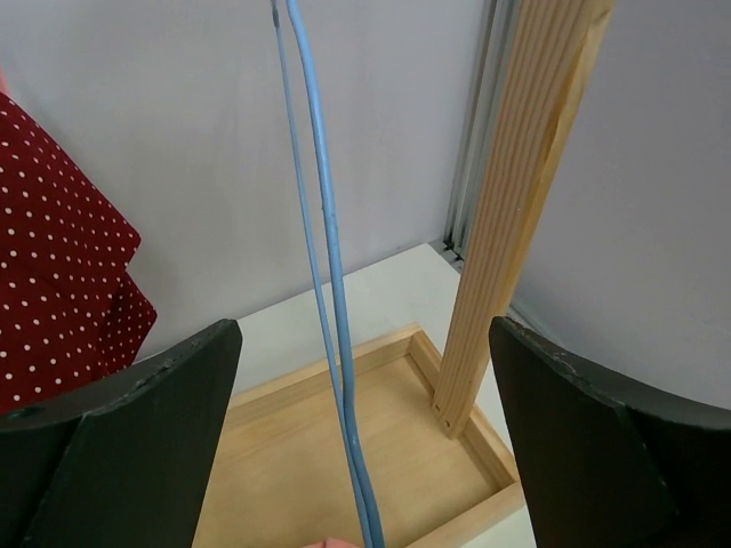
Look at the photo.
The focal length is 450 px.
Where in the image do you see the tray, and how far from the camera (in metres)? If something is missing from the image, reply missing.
(264, 445), 0.512 m
